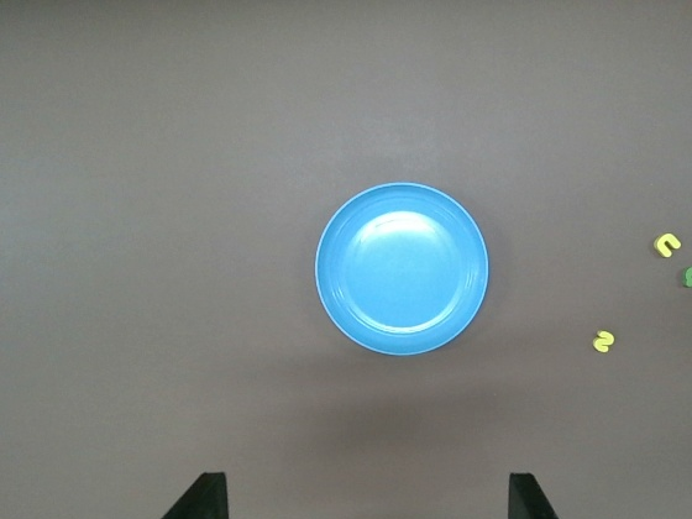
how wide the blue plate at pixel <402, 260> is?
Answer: Around 19.6 cm, I'd say.
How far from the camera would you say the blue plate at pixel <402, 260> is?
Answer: Roughly 56.2 cm.
